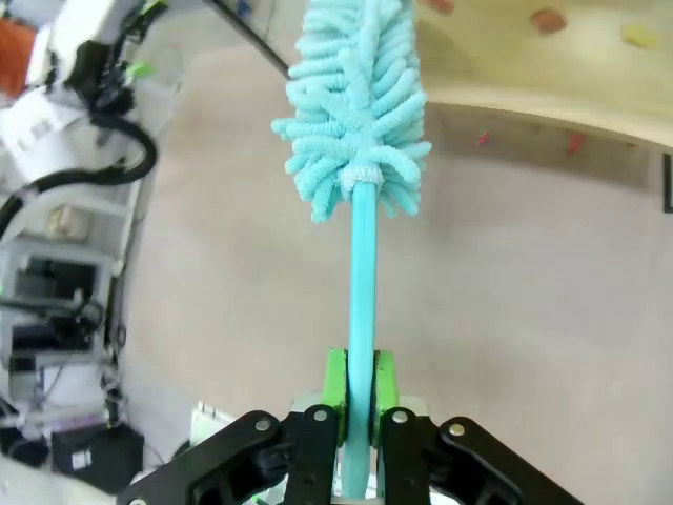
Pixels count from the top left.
Input: Of pixel [464, 293] and pixel [396, 42], is the latter farther from the camera?
Output: Nope.
Input: how far behind pixel [348, 382], depth-wise, is pixel [431, 261]? Reply in plain English.
Output: The depth gap between pixel [348, 382] and the farther pixel [431, 261] is 306 millimeters.
Input: Q: distance between pixel [557, 423] and pixel [232, 124]? Reply in plain English.
Output: The segment joining pixel [557, 423] and pixel [232, 124] has a length of 639 millimeters.
Input: Judge whether pixel [557, 423] lies more than 600 millimeters away from the camera.
Output: Nope.
Input: Find the distance between pixel [209, 413] and the camera. Reply in plain English.
Output: Measured from the camera, pixel [209, 413] is 601 millimeters away.
Input: Let me know the depth of pixel [232, 124]. Reply in plain English.
Output: Pixel [232, 124] sits 608 millimeters from the camera.
